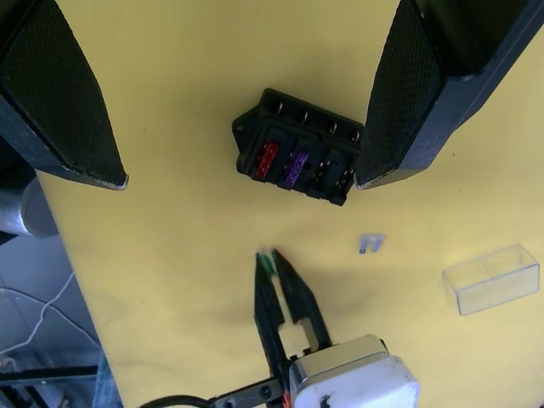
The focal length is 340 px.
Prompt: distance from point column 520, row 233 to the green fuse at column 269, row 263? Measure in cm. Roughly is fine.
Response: 21

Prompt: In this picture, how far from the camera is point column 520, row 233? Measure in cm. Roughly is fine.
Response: 27

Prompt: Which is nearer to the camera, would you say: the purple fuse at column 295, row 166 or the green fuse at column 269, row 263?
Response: purple fuse

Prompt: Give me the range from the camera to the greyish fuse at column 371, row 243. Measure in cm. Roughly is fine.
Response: 26

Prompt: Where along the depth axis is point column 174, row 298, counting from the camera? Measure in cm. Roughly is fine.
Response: 27

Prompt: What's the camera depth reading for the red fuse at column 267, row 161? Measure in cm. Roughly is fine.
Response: 17

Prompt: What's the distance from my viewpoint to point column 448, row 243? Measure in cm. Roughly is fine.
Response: 27

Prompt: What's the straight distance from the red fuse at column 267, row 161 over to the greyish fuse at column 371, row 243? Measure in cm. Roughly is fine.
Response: 12

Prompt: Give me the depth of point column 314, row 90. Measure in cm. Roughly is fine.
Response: 19

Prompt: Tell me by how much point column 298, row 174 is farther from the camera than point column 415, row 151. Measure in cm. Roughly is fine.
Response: 12

